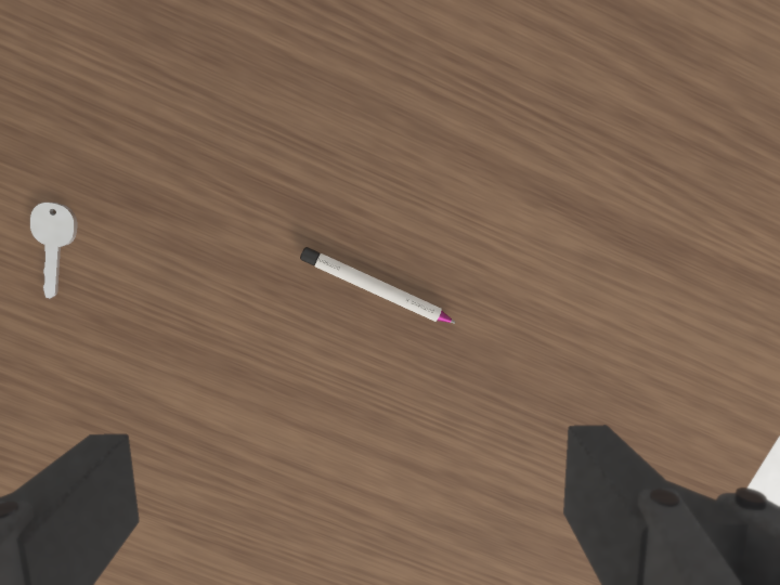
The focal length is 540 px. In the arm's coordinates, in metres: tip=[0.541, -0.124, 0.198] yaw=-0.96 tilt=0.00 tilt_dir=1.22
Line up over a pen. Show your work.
Pen: pixel (374, 285)
Spot straight below the gripper: (373, 295)
Gap right in the image ≈ 0.001 m
Gap up in the image ≈ 0.009 m
Image right, in the arm's axes = (cos(yaw), sin(yaw)) = (cos(-0.96), sin(-0.96)) = (0.574, -0.819)
Image up, in the arm's axes = (-sin(yaw), cos(yaw)) = (0.819, 0.574)
Move = gap right × image right + gap up × image up = 0.001 × (0.574, -0.819) + 0.009 × (0.819, 0.574) = (0.008, 0.004) m
Goal = tip + move = (0.541, -0.124) + (0.008, 0.004) = (0.549, -0.120) m
Distance to move = √(0.008² + 0.004²) = 0.009 m
Lined up before moving (within 0.02 m)? 0.009 < 0.02, so yes
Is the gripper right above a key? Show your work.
Key: pixel (53, 237)
Spot straight below the gripper: (373, 295)
Gap right in the image ≈ -0.190 m
Gap up in the image ≈ 0.040 m
Image right, in the arm's axes = (cos(yaw), sin(yaw)) = (cos(-0.96), sin(-0.96)) = (0.574, -0.819)
Image up, in the arm's axes = (-sin(yaw), cos(yaw)) = (0.819, 0.574)
Move = gap right × image right + gap up × image up = -0.190 × (0.574, -0.819) + 0.040 × (0.819, 0.574) = (-0.076, 0.179) m
Goal = tip + move = (0.541, -0.124) + (-0.076, 0.179) = (0.465, 0.055) m
Distance to move = √((-0.076)² + 0.179²) = 0.194 m
Lined up (within 0.02 m)? 0.194 ≥ 0.02, so no
